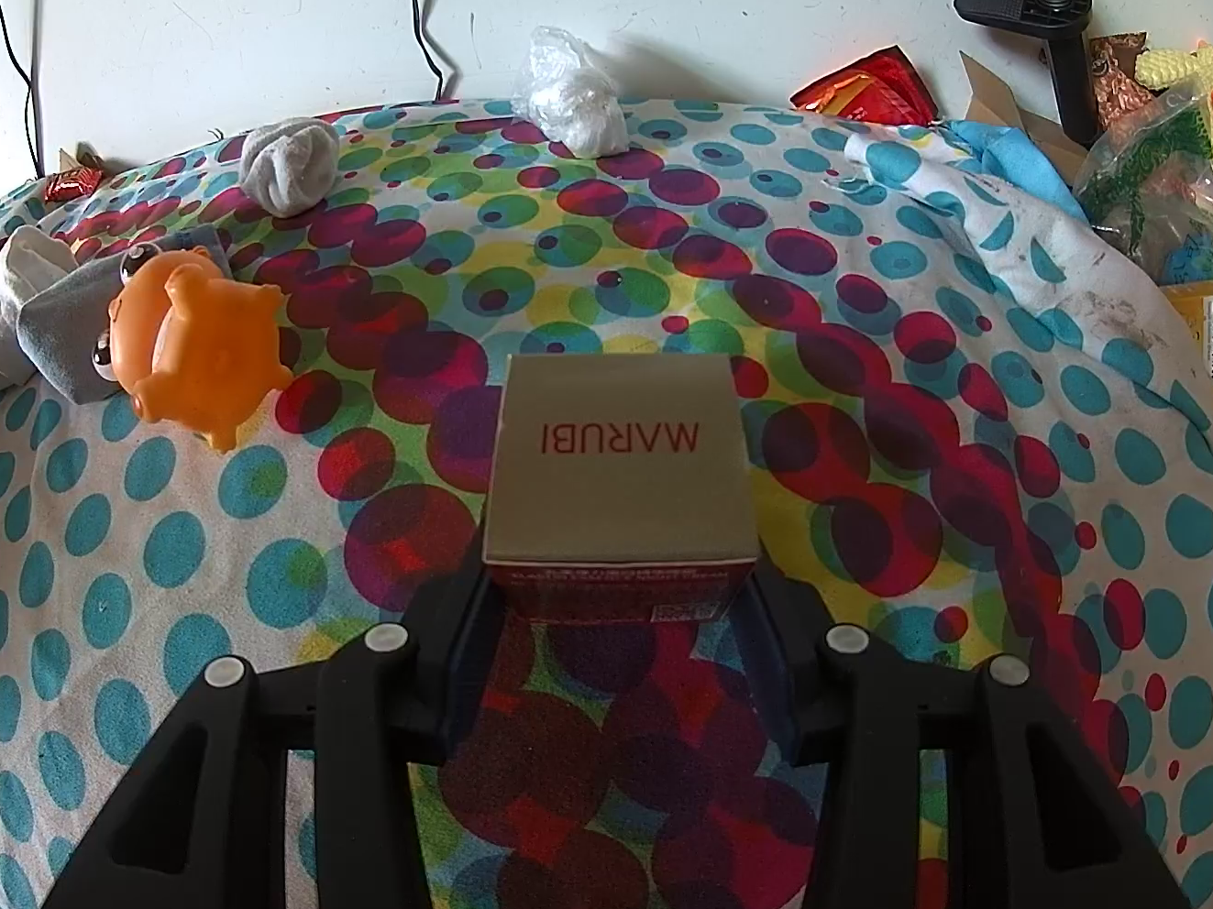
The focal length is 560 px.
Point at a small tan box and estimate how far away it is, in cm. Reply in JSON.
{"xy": [622, 491], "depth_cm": 9.2}
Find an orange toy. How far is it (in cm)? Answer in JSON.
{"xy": [189, 346], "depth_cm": 11.5}
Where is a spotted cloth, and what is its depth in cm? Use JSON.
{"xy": [988, 454], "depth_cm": 14.1}
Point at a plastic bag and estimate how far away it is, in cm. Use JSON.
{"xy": [566, 93], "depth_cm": 22.4}
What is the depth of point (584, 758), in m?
0.097
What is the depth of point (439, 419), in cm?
15.2
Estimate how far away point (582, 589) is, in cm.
9.4
